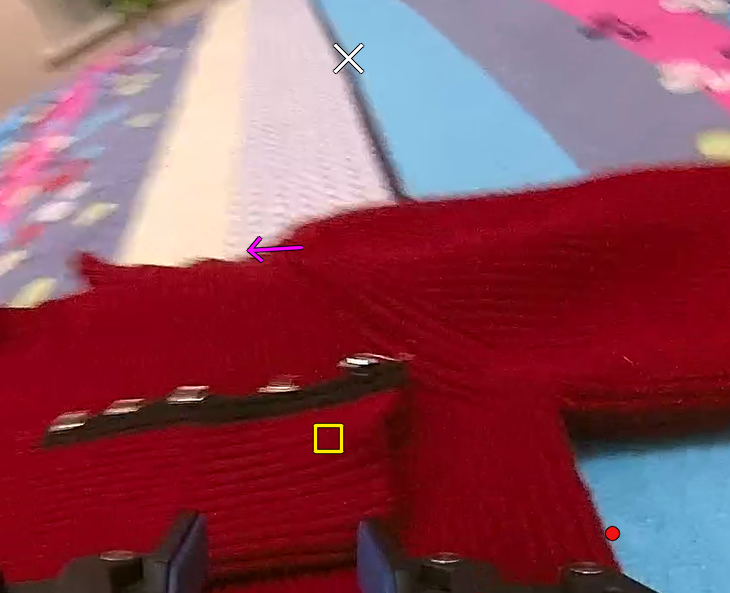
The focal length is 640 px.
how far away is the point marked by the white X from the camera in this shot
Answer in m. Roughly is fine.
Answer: Depth: 0.62 metres.
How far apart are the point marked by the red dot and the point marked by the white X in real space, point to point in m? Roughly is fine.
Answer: Approximately 0.55 metres.
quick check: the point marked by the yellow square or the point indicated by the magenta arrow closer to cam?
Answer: The point marked by the yellow square, by the look of it.
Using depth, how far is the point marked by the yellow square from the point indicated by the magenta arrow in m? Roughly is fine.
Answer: It comes to 0.20 metres.
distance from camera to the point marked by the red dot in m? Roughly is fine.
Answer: About 0.17 metres from the camera.
